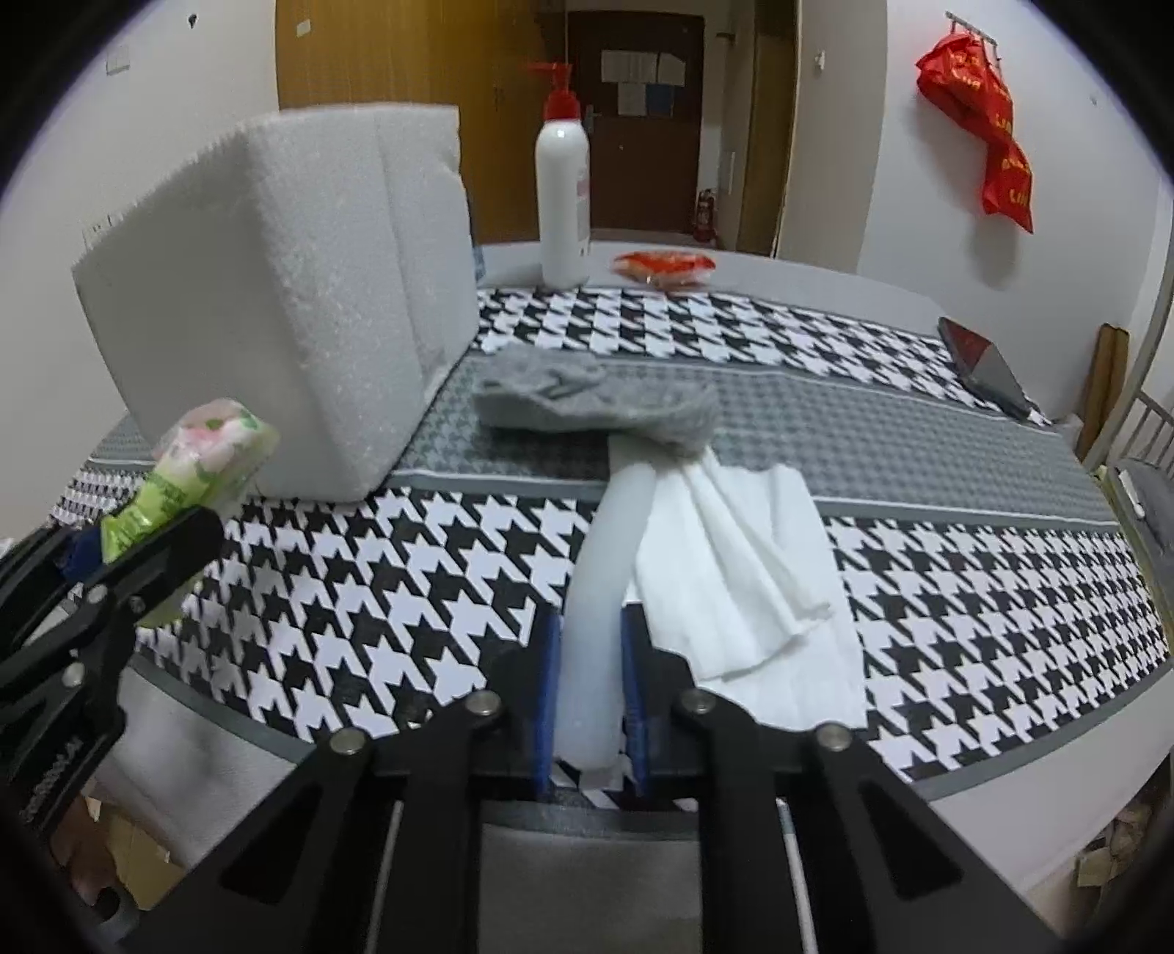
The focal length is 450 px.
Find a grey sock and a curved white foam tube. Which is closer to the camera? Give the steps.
Grey sock: pixel (527, 395), depth ≈ 17.7 cm
Curved white foam tube: pixel (588, 710), depth ≈ 10.9 cm
Comparison: 10.9 < 17.7
Closer: curved white foam tube
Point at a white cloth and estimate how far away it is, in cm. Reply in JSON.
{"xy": [739, 588], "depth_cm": 14.3}
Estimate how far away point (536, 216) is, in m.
2.28
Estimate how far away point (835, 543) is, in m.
0.17
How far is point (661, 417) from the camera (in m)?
0.17
